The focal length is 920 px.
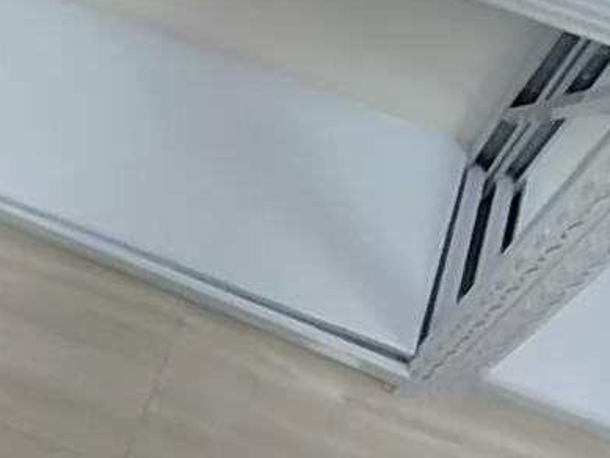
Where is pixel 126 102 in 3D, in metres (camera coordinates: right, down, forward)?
(-0.370, -0.261, 1.870)

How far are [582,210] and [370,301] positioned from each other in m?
0.631

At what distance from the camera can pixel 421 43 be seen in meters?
1.599

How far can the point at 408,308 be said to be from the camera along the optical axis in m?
1.573

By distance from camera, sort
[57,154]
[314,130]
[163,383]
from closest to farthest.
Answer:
[163,383] < [314,130] < [57,154]

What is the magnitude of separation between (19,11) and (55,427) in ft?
2.741

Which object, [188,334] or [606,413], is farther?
[606,413]

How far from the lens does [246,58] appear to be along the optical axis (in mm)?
1740

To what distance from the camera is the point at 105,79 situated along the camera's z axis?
1838mm

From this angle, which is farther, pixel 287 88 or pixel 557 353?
pixel 557 353

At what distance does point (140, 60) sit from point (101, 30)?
0.320 ft

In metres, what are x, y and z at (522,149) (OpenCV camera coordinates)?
(0.384, -0.142, 1.666)

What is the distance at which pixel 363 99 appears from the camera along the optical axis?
169.3 cm

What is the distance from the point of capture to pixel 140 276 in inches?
63.26

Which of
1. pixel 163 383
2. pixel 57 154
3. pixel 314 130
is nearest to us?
pixel 163 383

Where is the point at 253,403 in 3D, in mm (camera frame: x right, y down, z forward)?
(-88, 291, 1550)

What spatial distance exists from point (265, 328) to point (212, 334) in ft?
0.313

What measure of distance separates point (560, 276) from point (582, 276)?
1.00 inches

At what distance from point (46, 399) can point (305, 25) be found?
79.1cm

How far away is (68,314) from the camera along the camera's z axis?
1471 mm

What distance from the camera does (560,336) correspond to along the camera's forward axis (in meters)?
2.045

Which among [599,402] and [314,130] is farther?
[599,402]

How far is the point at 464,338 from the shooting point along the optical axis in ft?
4.568
